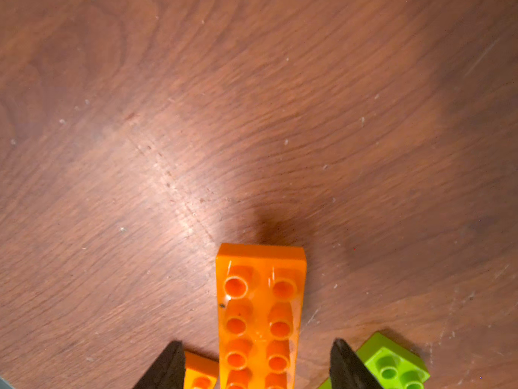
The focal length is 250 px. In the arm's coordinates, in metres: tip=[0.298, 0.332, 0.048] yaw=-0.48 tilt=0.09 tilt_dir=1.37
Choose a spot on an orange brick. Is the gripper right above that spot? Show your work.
Orange brick: at (259, 303)
Where the gripper would land: (261, 350)
Error right in the image ≈ -0.002 m
Error up in the image ≈ 0.019 m
Image right, in the arm's axes = (cos(yaw), sin(yaw)) = (cos(-0.48), sin(-0.48)) = (0.887, -0.462)
Image up, in the arm's axes = (-sin(yaw), cos(yaw)) = (0.462, 0.887)
Move = error right × image right + error up × image up = -0.002 × (0.887, -0.462) + 0.019 × (0.462, 0.887) = (0.007, 0.018) m
Goal = tip + move = (0.298, 0.332) + (0.007, 0.018) = (0.305, 0.350) m
Length of the move = √(0.007² + 0.018²) = 0.019 m
Lined up (within 0.02 m)? 0.019 < 0.02, so yes
